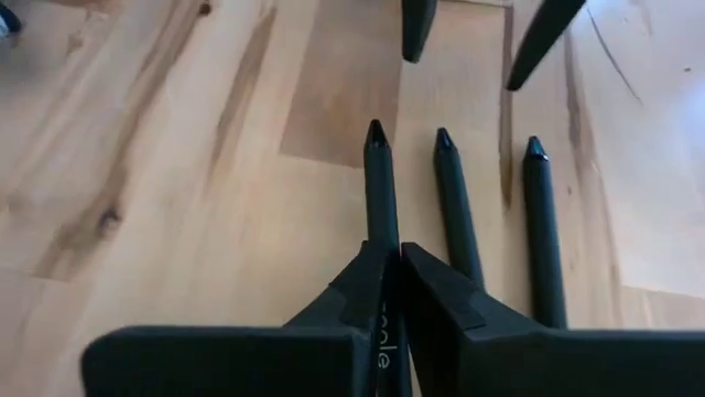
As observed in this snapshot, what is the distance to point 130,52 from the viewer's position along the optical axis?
0.505ft

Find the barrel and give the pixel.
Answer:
(382, 236)

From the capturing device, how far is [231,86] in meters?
0.151

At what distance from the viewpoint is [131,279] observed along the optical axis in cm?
11.4

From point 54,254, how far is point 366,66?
0.455ft

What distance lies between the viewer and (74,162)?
12.9 centimetres

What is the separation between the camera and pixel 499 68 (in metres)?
0.171

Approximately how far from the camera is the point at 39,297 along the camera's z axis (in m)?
0.109

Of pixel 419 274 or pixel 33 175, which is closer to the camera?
pixel 419 274

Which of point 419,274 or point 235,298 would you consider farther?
point 235,298

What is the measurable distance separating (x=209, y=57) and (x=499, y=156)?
0.436 ft

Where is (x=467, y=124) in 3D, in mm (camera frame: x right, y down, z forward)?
(49, -34, 155)

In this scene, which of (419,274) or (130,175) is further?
(130,175)

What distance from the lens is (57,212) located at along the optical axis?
0.121 m

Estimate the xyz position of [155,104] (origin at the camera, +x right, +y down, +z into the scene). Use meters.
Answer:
(-0.081, -0.040, 0.144)

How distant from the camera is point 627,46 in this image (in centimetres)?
18.9

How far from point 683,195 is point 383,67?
5.49 inches

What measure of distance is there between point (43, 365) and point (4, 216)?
53 millimetres
